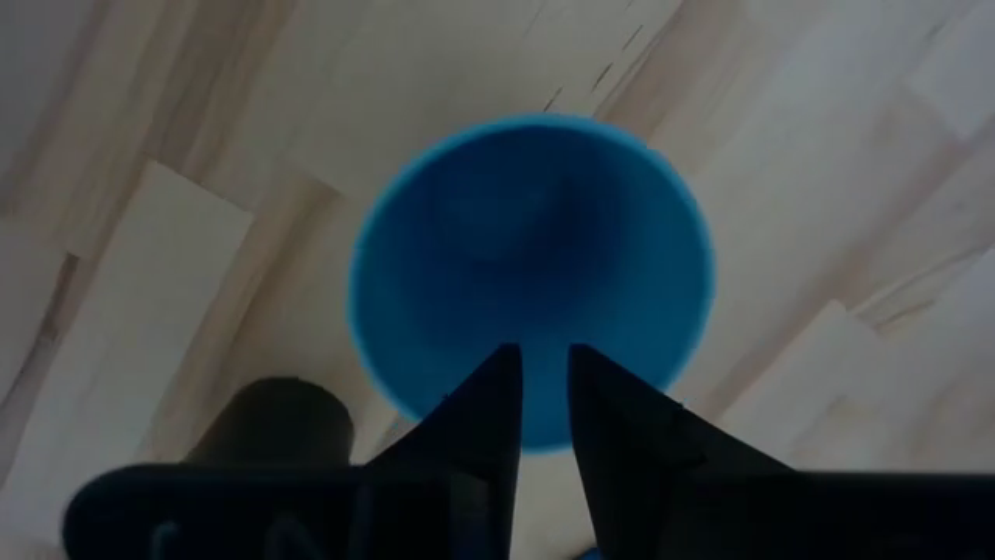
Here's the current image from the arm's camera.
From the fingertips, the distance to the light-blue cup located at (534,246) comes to 0.097 m.
